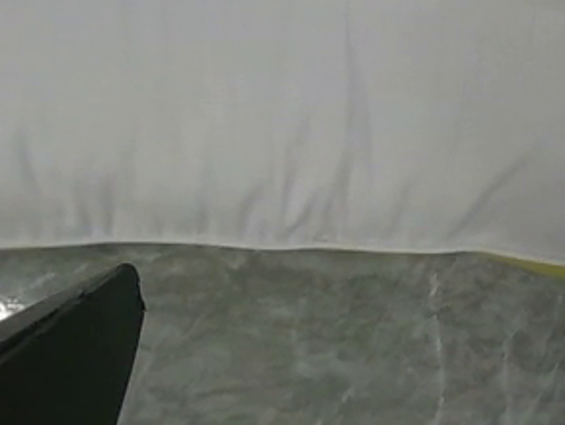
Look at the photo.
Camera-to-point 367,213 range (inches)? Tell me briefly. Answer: Relative to the camera, point 367,213 sits at a depth of 11.6 inches.
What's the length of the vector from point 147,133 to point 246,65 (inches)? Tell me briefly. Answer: The distance from point 147,133 to point 246,65 is 1.7 inches.
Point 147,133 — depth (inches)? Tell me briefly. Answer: Looking through the camera, point 147,133 is about 11.1 inches away.
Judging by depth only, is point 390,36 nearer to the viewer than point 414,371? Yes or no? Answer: yes
